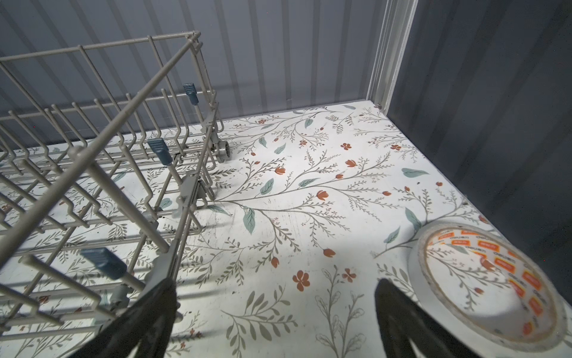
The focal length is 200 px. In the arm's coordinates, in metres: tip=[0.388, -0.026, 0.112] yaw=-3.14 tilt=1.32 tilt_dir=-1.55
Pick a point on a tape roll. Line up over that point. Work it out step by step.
Tape roll: at (481, 287)
Where the gripper would land: (283, 343)
Error right in the image ≈ 0.174 m
Error up in the image ≈ 0.033 m
Image right, in the arm's axes = (cos(yaw), sin(yaw)) = (cos(-3.14), sin(-3.14)) = (-1.000, -0.002)
Image up, in the arm's axes = (-sin(yaw), cos(yaw)) = (0.002, -1.000)
Move = error right × image right + error up × image up = 0.174 × (-1.000, -0.002) + 0.033 × (0.002, -1.000) = (-0.174, -0.033) m
New position = tip + move = (0.388, -0.026) + (-0.174, -0.033) = (0.214, -0.059) m
Distance to move = √((-0.174)² + (-0.033)²) = 0.177 m
Lined up before the move (within 0.02 m)? 0.177 ≥ 0.02, so no
